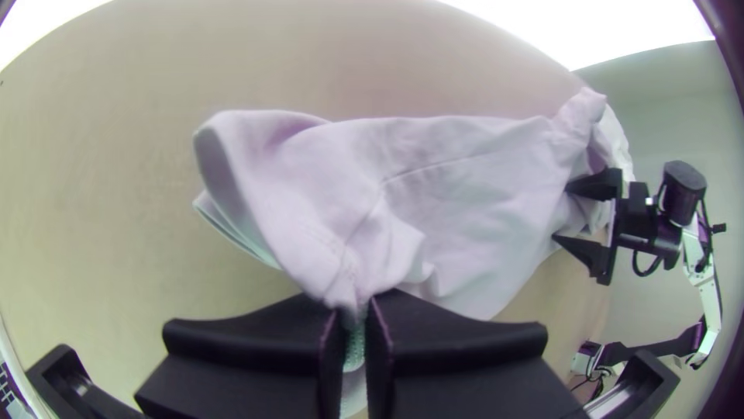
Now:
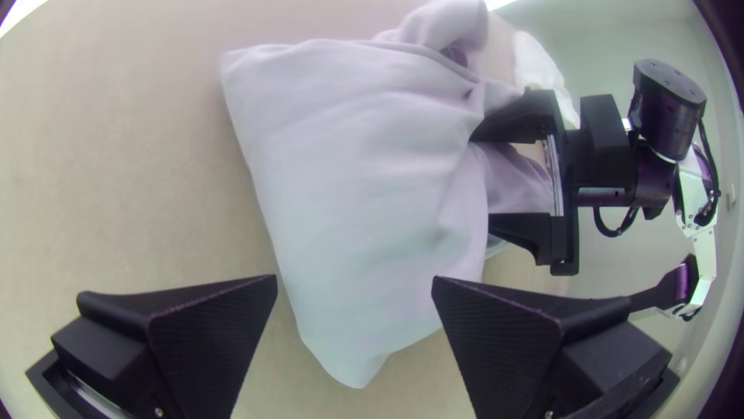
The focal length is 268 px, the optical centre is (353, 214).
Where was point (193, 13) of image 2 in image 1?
[409, 41]
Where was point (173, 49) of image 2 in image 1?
[400, 62]
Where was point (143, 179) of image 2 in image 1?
[380, 140]
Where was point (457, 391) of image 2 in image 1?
hidden
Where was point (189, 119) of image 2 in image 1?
[412, 114]
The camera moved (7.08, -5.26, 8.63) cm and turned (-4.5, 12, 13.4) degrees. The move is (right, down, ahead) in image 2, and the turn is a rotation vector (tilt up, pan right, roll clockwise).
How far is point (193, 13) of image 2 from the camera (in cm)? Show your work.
Match in image 1: (409, 41)
Lens distortion: too large to triangulate
Estimated depth ≈ 11.0 cm
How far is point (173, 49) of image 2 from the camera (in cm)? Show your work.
Match in image 1: (400, 62)
Lens distortion: too large to triangulate
Estimated depth ≈ 10.7 cm
